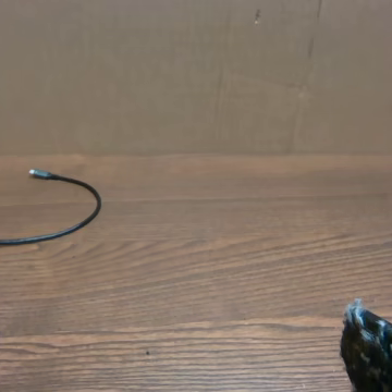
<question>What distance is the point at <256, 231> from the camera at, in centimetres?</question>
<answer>44</answer>
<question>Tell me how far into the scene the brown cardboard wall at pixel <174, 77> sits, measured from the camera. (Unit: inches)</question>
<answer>22</answer>
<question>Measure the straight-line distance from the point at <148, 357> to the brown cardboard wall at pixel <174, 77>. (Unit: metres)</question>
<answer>0.43</answer>
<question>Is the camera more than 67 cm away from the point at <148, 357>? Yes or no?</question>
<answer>No</answer>
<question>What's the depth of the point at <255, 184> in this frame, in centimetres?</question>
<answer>55</answer>
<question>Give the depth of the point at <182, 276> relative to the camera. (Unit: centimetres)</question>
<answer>36</answer>
